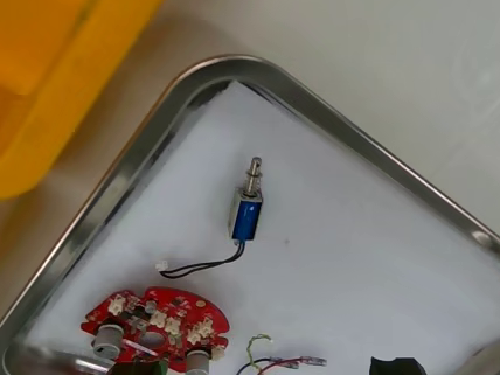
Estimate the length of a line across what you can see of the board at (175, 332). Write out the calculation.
True size ~ 9.5 cm
Opposite edges: (90, 312), (227, 345)
Size in the image = sqrt((227 - 90)**2 + (345 - 312)**2) = 141 px
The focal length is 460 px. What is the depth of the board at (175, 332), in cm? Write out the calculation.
Distance from the camera = focal length * true size / size in the image = 460 * 9.5 / 141 = 31.0 cm
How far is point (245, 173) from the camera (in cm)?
27.0
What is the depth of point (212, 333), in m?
0.306
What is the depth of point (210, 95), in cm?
24.4
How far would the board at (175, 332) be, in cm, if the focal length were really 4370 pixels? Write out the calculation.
Distance from the camera = focal length * true size / size in the image = 4370 * 9.5 / 141 = 294.4 cm
